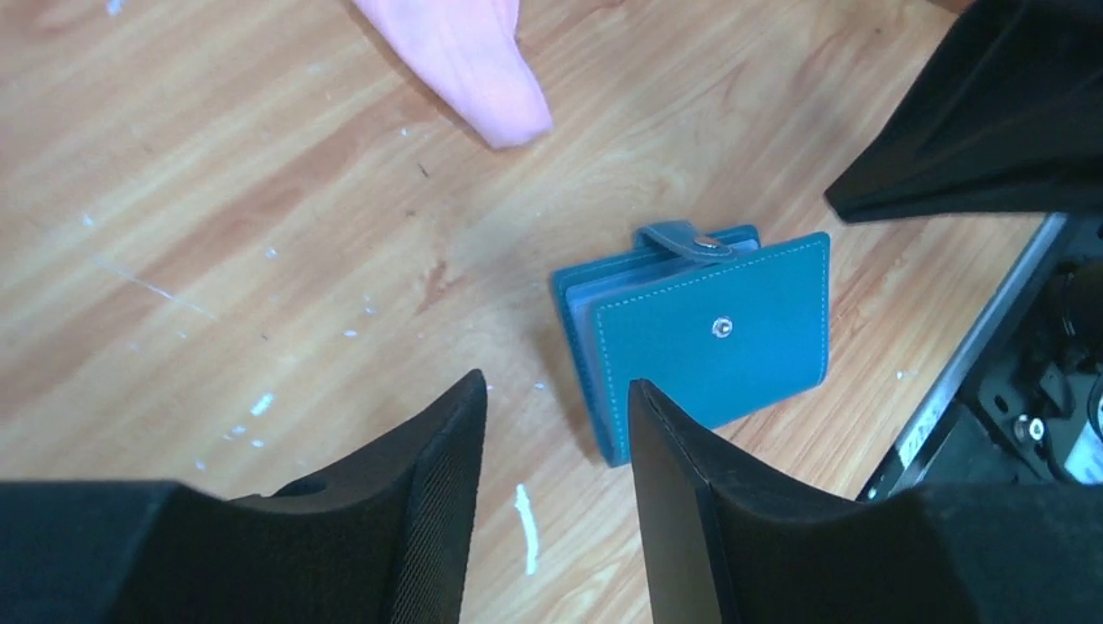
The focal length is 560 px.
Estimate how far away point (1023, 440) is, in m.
0.29
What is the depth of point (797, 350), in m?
0.23
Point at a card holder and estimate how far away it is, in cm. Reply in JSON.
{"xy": [695, 312], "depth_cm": 20.6}
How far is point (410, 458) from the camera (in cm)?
9.0
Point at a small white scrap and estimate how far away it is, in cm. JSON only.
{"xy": [522, 503], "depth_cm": 21.7}
